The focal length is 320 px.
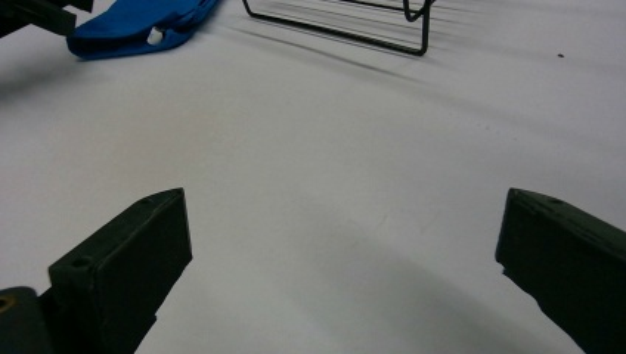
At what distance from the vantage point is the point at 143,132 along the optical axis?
0.25m

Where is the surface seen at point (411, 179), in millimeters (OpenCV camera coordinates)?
(52, 1, 168)

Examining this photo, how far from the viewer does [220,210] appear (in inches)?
7.17

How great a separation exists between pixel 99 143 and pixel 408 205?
23.6cm

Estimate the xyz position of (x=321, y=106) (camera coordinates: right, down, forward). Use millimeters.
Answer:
(6, -48, 220)

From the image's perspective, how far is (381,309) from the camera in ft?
0.43

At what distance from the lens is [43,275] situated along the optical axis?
0.18 metres

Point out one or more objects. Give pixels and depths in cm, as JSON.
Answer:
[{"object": "cloth", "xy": [133, 28], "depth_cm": 33.7}]

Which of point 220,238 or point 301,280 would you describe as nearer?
point 301,280

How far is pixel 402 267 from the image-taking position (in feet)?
0.46

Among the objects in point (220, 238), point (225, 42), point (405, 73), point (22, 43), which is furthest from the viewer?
point (22, 43)

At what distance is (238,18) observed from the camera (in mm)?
337

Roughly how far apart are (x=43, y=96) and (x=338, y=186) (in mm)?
334

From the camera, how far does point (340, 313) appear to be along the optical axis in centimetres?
13.4

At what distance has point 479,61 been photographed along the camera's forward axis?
0.701ft

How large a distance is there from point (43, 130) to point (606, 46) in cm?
42.9
